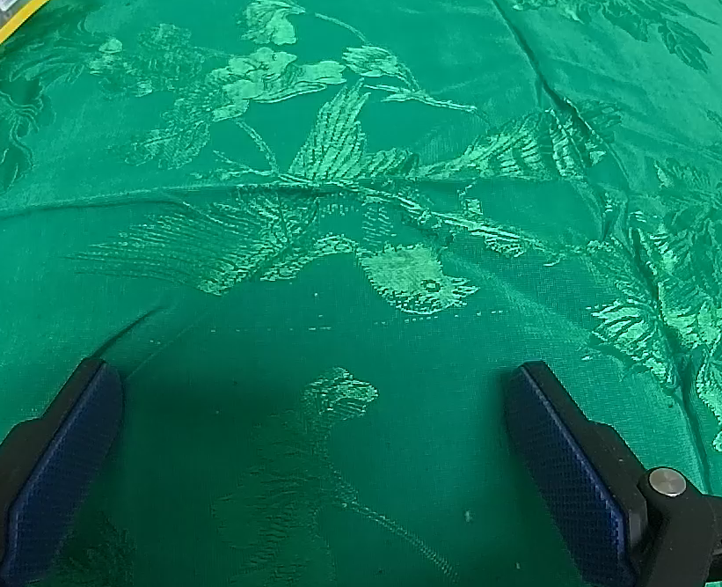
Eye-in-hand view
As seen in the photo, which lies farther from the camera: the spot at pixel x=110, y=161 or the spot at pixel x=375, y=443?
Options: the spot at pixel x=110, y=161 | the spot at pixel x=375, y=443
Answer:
the spot at pixel x=110, y=161
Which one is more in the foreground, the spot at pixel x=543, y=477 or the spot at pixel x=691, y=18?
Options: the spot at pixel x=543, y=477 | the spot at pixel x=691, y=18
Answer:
the spot at pixel x=543, y=477
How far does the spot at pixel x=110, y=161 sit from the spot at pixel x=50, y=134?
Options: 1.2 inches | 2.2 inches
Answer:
1.2 inches
